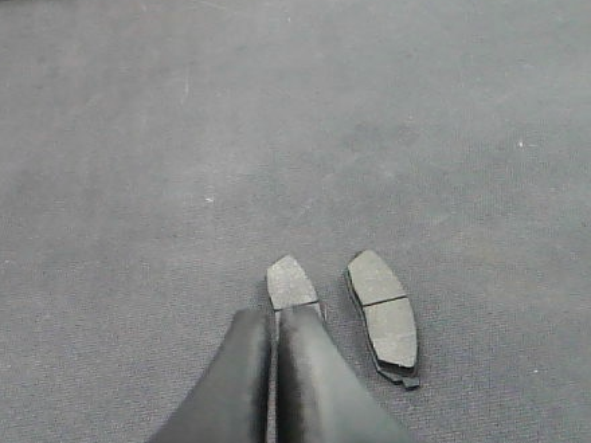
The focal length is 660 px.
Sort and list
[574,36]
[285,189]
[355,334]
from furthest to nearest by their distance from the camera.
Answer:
[574,36] > [285,189] > [355,334]

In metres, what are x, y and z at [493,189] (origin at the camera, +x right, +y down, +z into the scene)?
(0.156, -0.025, 0.531)

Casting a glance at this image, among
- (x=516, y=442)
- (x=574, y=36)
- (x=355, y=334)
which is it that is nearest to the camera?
(x=516, y=442)

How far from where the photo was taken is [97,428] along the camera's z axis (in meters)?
0.422

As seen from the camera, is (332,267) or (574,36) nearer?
(332,267)

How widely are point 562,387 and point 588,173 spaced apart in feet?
0.644

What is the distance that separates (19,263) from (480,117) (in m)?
0.408

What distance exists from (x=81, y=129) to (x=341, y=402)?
602mm

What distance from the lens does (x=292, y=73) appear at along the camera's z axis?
67.5 centimetres

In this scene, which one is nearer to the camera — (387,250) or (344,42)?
(387,250)

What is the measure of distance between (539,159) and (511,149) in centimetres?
2.4

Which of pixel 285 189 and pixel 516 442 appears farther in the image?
pixel 285 189

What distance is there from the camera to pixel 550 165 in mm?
544

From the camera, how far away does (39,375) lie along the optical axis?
0.451m

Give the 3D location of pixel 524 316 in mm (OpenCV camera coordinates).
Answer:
(151, 62, 450)

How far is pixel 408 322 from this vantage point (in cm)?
43.8

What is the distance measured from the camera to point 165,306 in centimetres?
48.1

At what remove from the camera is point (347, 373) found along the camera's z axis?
99 millimetres

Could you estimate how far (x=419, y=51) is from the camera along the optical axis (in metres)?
0.678

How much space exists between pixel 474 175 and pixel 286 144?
164 mm

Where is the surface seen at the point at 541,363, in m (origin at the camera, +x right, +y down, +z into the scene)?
(0.152, 0.087, 0.425)

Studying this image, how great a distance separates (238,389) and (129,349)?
0.386 meters

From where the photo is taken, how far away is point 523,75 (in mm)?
631
